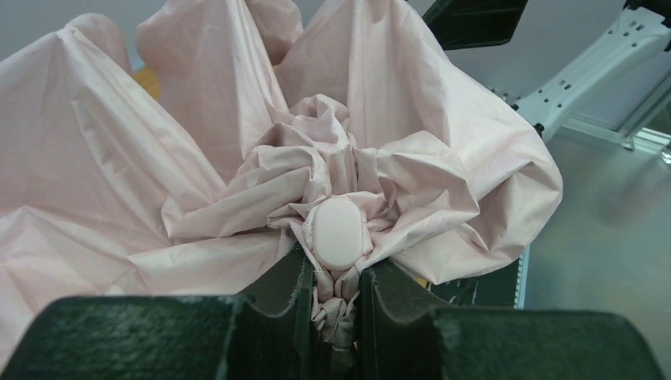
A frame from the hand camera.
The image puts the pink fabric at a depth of 17.2 cm.
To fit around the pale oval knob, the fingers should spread 1.5 cm.
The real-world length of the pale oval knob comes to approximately 2.1 cm.
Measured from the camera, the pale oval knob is 10.0 cm away.
